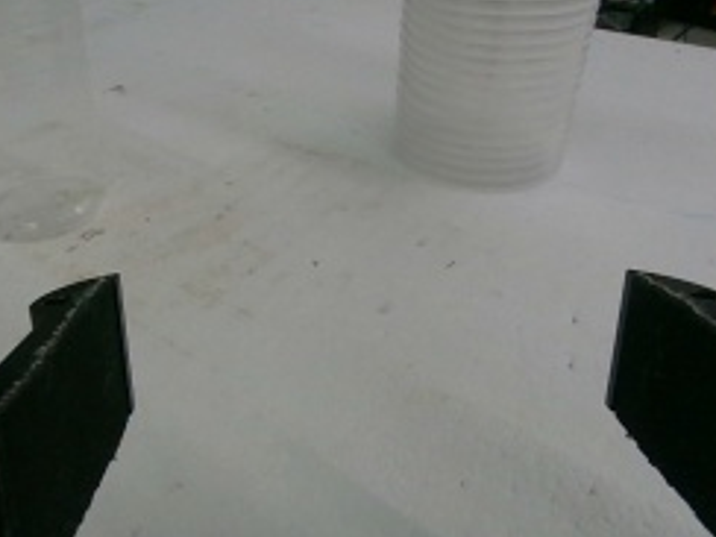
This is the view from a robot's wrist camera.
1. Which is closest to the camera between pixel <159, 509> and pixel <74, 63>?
Pixel <159, 509>.
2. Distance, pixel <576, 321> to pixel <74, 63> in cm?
Roughly 17.9 cm.
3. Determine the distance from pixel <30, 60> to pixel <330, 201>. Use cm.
Roughly 11.2 cm.
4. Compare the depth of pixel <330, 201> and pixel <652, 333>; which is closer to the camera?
Pixel <652, 333>.
